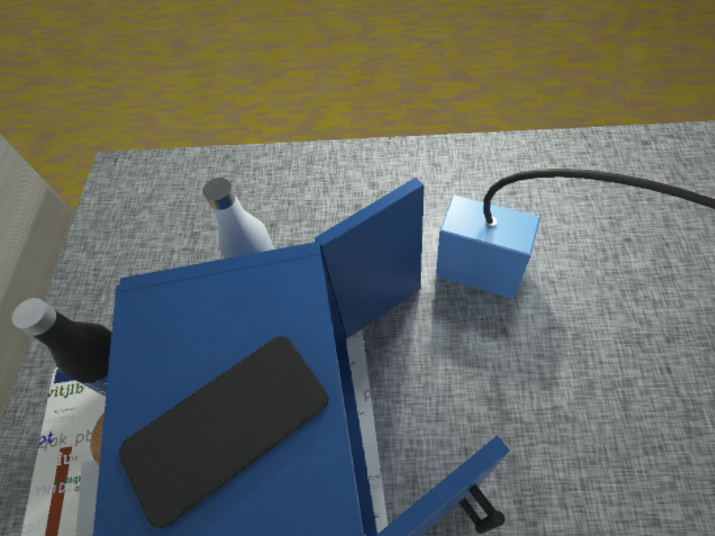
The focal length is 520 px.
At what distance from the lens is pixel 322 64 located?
2119 millimetres

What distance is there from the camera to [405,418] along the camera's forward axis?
2.084 feet

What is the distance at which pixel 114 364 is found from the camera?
0.45 metres

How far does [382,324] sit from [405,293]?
2.09 inches

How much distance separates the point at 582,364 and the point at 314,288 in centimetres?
38.4

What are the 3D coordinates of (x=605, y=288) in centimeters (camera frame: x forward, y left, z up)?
(69.5, -34.0, -2.8)

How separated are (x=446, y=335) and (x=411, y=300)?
6.9 centimetres

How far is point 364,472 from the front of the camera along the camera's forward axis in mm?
596

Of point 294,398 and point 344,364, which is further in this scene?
point 344,364

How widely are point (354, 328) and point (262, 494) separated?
31.3 cm

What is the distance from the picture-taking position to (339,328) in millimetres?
639

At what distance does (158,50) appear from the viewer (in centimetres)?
225.2

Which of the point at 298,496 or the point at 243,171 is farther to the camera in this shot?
the point at 243,171

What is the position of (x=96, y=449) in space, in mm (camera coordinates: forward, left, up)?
(542, 265, -184)

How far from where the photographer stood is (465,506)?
1.701 ft

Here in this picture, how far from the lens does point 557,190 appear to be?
782 millimetres

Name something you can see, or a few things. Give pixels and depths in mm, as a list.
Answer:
- phone (220,430): 405 mm

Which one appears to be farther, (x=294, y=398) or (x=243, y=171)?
(x=243, y=171)
